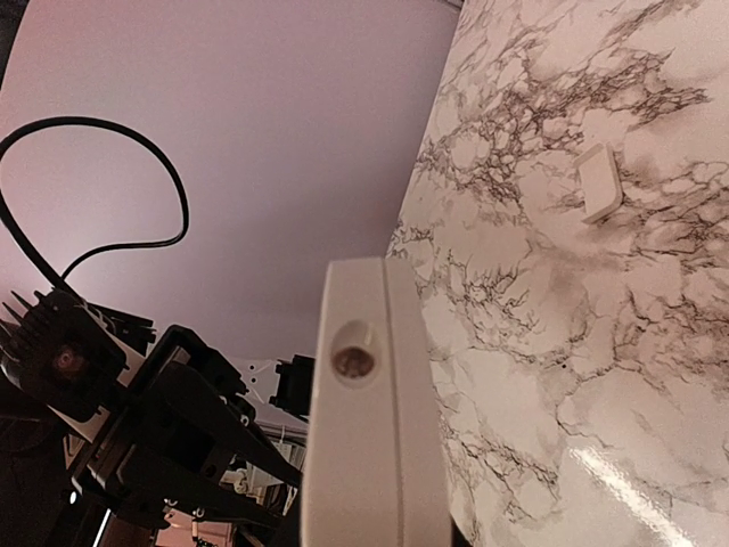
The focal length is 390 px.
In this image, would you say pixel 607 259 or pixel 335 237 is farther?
pixel 335 237

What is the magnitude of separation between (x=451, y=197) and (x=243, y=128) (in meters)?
0.420

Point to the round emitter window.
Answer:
[351, 348]

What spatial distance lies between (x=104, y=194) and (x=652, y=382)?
855 mm

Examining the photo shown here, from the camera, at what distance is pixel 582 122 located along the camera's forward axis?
0.898 ft

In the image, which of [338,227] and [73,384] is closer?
[73,384]

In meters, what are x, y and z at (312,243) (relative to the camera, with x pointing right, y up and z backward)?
(-0.082, 0.053, -0.751)

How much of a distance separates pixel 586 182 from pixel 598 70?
0.352 feet

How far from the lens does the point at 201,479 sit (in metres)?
0.138

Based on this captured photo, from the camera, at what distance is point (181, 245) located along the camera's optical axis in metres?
0.711

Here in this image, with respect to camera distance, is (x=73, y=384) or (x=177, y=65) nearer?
(x=73, y=384)

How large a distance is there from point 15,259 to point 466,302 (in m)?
0.912

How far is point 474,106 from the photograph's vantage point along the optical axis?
49.0 cm

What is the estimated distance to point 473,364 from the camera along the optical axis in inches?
14.02

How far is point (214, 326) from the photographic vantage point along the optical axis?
0.756m

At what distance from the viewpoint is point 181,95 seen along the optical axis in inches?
25.51

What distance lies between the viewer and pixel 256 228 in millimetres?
728

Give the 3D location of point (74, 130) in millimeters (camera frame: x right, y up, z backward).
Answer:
(-569, 284, -620)
